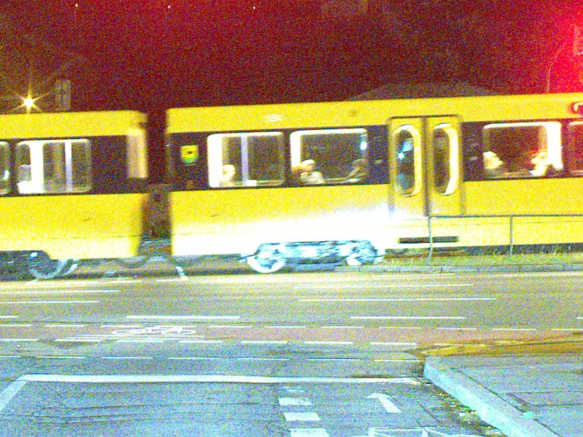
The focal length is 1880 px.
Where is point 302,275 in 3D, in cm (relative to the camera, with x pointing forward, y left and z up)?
(3489, -21, -106)

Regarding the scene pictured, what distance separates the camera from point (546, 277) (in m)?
33.1

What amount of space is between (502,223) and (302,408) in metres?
24.4

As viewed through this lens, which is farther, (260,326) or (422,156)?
(422,156)

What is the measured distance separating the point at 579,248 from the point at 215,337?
59.3 ft

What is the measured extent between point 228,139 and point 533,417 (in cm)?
2640

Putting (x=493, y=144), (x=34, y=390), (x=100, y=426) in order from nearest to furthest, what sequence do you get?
1. (x=100, y=426)
2. (x=34, y=390)
3. (x=493, y=144)

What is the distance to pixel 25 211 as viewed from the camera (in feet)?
126

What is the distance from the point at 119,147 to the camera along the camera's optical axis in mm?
38191

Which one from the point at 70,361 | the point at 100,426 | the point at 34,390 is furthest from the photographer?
the point at 70,361

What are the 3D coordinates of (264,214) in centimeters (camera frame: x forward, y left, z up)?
(3798, 55, 8)

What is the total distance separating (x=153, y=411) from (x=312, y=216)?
2443cm

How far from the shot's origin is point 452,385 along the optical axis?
15327mm

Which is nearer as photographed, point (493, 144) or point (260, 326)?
point (260, 326)

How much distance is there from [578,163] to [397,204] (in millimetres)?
3678

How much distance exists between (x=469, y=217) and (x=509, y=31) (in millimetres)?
26881

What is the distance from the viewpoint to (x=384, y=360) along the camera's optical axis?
18364mm

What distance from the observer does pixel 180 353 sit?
18.7 meters

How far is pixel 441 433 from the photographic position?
1220 centimetres

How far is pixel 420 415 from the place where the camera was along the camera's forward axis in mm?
13389

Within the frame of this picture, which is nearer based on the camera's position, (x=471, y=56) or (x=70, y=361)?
(x=70, y=361)

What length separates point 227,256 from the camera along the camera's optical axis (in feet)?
126

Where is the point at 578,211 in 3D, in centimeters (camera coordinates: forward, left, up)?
(3761, -570, 12)
